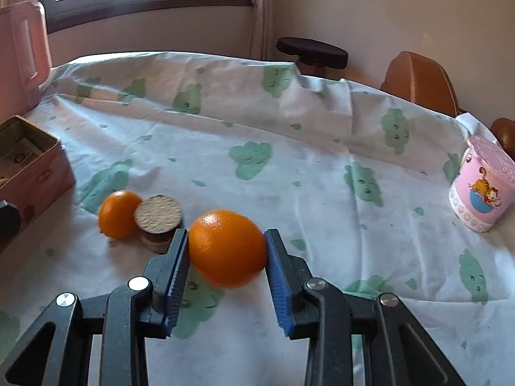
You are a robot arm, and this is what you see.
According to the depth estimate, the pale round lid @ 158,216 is 16.2 cm from the camera.
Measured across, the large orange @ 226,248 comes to 3.4 cm.
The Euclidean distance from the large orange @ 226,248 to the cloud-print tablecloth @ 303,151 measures 20.3 cm.
